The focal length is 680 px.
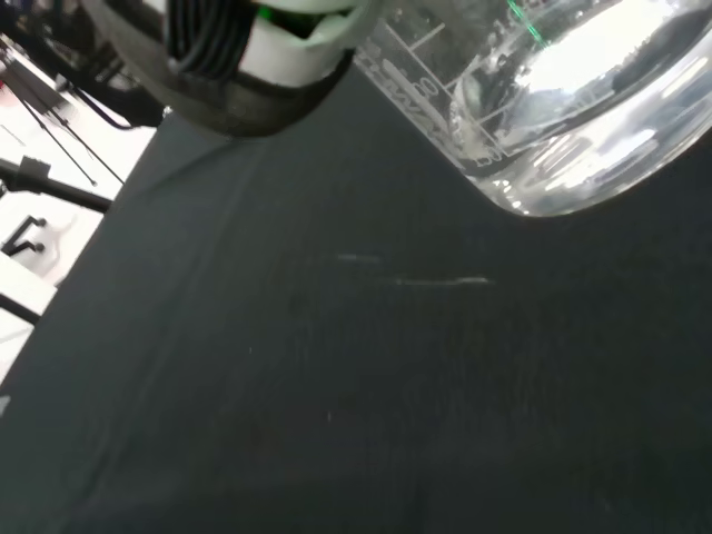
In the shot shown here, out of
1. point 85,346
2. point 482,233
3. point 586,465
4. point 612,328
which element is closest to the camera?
point 586,465

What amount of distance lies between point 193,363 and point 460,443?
0.221m

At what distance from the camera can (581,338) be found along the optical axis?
260mm

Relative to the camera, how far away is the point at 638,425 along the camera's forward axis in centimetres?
22.6

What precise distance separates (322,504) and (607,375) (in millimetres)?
130

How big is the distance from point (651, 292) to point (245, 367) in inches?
8.96

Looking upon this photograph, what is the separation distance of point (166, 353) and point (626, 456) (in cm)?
32.5

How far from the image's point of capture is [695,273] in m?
0.247

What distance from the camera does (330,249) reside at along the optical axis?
0.414 m

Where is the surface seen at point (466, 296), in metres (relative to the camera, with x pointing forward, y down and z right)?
(0.314, 0.013, 0.050)

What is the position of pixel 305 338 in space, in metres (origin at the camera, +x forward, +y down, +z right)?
(0.373, 0.039, -0.030)

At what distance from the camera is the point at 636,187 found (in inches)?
11.39

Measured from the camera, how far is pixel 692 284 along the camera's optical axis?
24.5 centimetres

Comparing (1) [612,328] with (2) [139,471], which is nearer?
(1) [612,328]

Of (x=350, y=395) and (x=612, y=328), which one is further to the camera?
(x=350, y=395)

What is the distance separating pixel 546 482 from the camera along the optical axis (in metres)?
0.233

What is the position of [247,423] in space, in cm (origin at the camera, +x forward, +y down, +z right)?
(35.8, 8.2, -5.9)

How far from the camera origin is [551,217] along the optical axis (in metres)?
0.311

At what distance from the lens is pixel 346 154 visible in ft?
1.576

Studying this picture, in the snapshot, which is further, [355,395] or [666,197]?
[355,395]

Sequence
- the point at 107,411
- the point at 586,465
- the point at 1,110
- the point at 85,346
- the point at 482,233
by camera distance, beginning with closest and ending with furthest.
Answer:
the point at 586,465, the point at 482,233, the point at 107,411, the point at 85,346, the point at 1,110

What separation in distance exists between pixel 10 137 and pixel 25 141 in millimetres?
80

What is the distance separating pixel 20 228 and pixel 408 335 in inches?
139.10
